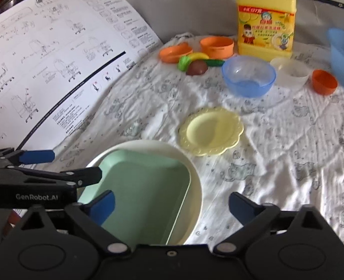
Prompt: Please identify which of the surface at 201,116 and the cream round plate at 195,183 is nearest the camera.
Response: Pretty sure it's the cream round plate at 195,183.

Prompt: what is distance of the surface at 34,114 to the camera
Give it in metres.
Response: Estimated at 0.351 metres.

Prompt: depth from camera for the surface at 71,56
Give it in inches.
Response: Approximately 16.8 inches.

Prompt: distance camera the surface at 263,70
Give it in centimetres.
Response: The depth is 32.5 centimetres.

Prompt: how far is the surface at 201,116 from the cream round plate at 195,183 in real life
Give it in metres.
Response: The distance is about 0.132 metres.

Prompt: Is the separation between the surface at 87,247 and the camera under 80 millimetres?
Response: yes

